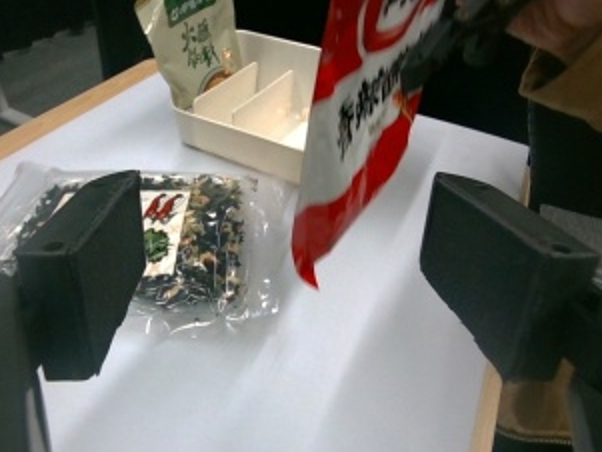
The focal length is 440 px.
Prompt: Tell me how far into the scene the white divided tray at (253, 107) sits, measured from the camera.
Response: Around 469 millimetres

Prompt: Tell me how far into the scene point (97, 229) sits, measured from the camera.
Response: Around 81 millimetres

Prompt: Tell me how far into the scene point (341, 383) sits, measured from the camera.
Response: Around 302 millimetres

